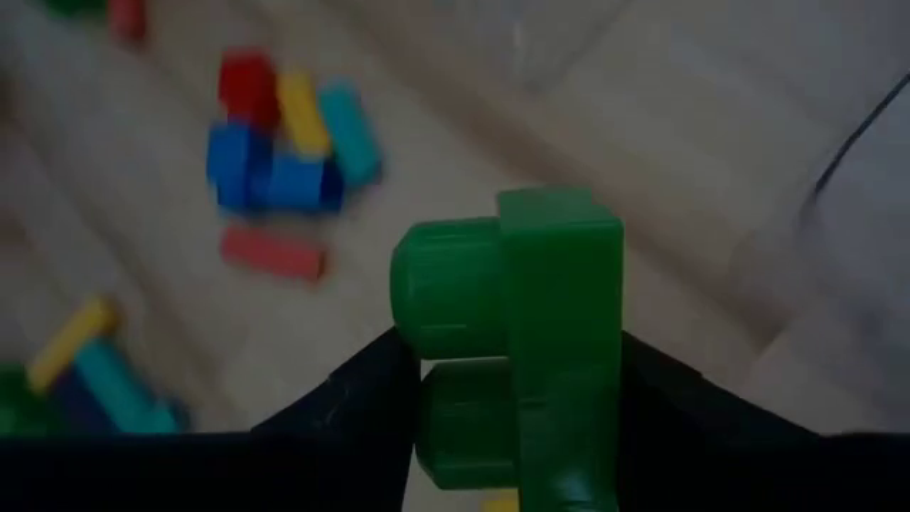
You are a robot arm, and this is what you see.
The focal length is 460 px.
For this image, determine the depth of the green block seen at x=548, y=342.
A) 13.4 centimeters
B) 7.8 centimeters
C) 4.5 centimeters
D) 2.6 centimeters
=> B
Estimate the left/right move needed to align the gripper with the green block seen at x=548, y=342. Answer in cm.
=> right: 0.5 centimeters
